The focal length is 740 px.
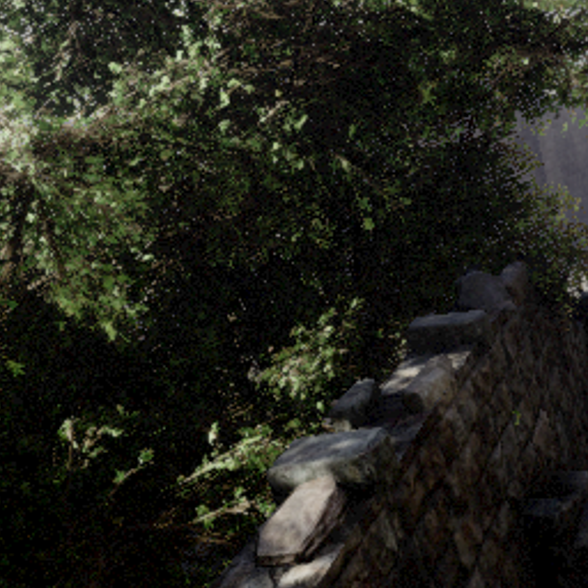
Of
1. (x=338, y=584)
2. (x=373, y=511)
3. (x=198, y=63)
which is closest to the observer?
(x=338, y=584)

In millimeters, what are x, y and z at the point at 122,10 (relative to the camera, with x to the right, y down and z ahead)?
(-1955, -3315, 8646)

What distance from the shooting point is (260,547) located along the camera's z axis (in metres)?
5.00

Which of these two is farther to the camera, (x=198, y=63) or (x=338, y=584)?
(x=198, y=63)

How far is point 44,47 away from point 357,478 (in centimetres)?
635

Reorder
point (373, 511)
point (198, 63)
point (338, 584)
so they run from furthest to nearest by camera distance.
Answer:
point (198, 63), point (373, 511), point (338, 584)

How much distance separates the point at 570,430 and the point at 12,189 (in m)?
7.05

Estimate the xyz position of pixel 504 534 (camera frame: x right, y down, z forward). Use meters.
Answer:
(2.00, 2.18, 7.15)

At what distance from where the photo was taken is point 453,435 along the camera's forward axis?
256 inches

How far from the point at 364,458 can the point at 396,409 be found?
125 cm

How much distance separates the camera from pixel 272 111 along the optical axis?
6868 millimetres

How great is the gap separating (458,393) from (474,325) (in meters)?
0.84

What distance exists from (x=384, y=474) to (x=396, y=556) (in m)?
0.54

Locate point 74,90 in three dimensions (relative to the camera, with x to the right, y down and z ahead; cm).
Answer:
(-267, -260, 965)

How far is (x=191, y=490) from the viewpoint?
755 centimetres

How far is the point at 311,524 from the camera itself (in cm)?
495

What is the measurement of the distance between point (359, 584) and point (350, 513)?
41cm

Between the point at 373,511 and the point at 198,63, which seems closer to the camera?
the point at 373,511

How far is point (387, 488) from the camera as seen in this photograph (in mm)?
5405

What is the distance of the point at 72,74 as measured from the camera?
30.3ft

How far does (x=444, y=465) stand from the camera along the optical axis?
20.6 feet

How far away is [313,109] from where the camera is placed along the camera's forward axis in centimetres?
790
